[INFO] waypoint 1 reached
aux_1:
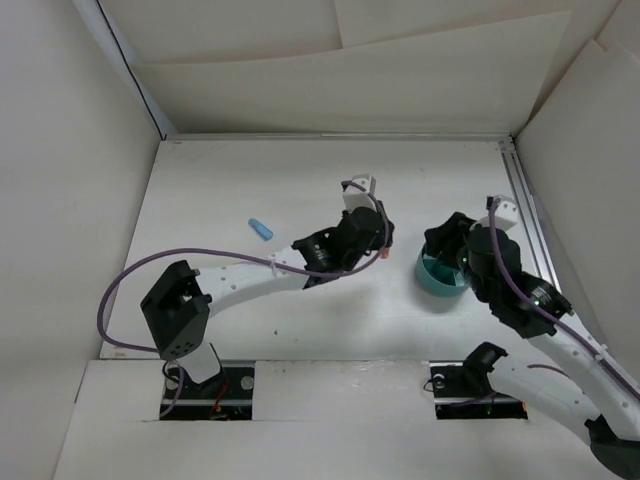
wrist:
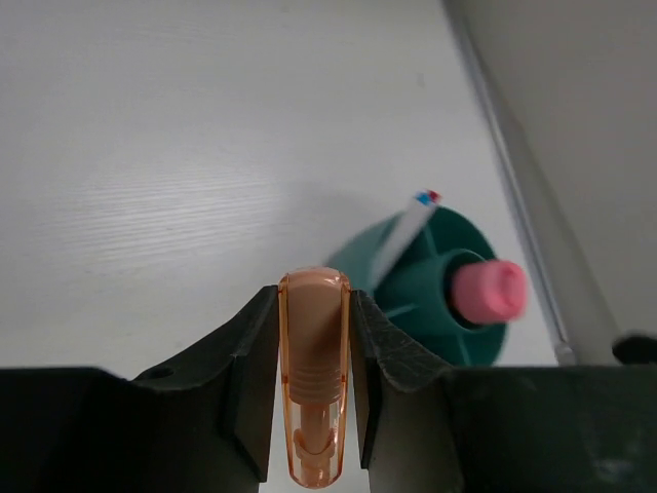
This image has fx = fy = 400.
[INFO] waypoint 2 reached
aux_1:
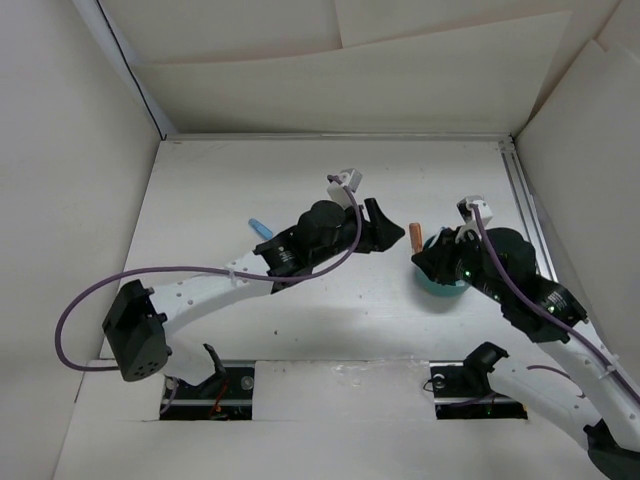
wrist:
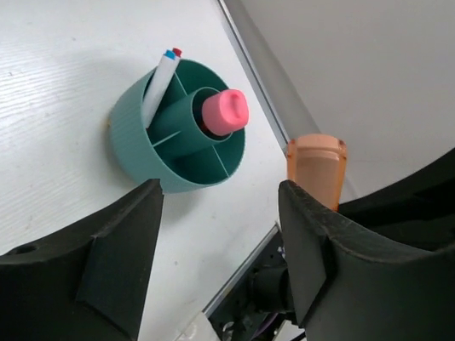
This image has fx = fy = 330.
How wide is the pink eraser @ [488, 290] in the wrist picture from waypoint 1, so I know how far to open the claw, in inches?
1.9
